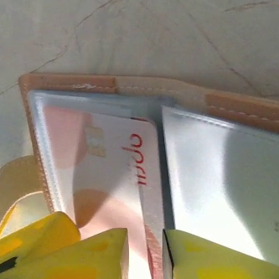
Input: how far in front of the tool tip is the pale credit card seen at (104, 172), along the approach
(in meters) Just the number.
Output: 0.032
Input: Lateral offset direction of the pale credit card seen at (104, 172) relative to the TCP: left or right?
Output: left
